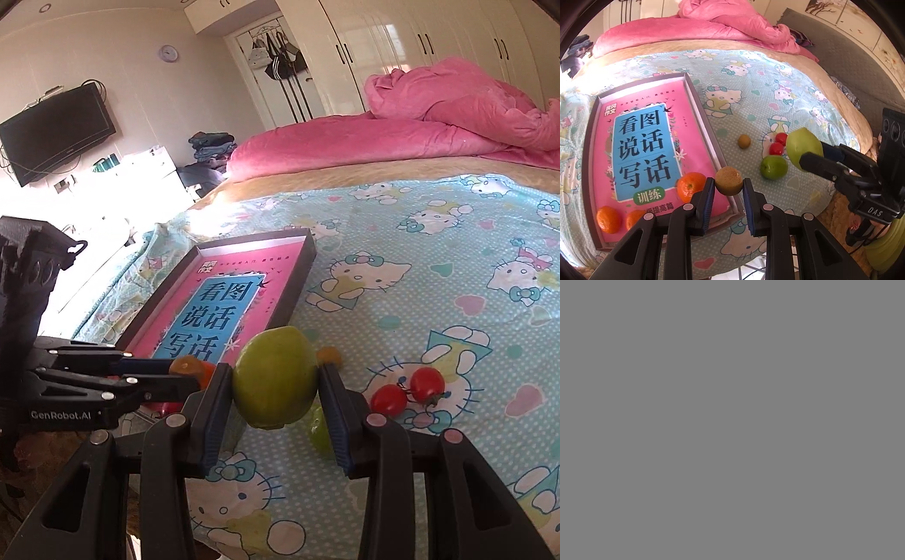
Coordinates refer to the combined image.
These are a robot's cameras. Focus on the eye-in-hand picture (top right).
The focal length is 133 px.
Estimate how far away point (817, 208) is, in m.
0.213
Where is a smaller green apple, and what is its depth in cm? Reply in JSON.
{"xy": [773, 167], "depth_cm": 20.3}
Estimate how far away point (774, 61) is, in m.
0.475
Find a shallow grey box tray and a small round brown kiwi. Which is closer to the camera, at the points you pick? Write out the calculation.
Shallow grey box tray: pixel (698, 103), depth ≈ 22.3 cm
Small round brown kiwi: pixel (729, 180), depth ≈ 11.1 cm
Compare the depths: 11.1 < 22.3
Answer: small round brown kiwi
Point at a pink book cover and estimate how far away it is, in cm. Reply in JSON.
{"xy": [645, 140], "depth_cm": 18.7}
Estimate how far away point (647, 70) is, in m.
0.282
